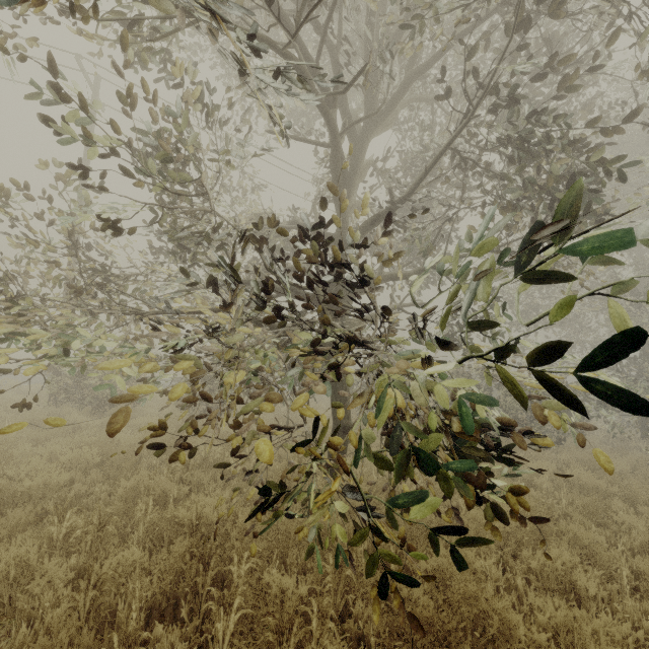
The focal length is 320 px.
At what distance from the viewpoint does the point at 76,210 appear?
11.0 feet

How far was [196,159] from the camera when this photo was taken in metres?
4.64

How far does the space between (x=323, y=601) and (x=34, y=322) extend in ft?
18.4

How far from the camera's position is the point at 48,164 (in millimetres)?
4875

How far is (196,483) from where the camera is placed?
5.92m

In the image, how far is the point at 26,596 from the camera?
303 centimetres

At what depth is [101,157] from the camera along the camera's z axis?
321 cm

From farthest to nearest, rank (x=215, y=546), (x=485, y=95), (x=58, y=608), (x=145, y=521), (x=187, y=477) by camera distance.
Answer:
(x=187, y=477) → (x=485, y=95) → (x=145, y=521) → (x=215, y=546) → (x=58, y=608)

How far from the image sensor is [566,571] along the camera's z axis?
4152mm

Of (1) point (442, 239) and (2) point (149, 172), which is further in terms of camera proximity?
(1) point (442, 239)

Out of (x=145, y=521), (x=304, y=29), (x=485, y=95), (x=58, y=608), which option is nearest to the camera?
(x=58, y=608)

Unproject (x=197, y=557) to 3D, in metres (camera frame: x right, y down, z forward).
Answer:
(-1.33, 2.43, 3.38)

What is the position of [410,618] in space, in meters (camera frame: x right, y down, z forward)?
(0.63, 2.16, 2.39)

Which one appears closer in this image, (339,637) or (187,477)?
(339,637)

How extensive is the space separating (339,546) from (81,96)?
14.5ft

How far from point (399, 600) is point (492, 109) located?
19.1 ft

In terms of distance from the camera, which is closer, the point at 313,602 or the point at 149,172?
the point at 313,602

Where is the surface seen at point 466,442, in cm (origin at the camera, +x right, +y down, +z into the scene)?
(127, 105, 288)

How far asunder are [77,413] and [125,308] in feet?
18.2

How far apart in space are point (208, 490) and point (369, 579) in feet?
11.4

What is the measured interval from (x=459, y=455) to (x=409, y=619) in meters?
1.25

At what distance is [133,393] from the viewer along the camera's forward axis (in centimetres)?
219

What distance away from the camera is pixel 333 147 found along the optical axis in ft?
20.1
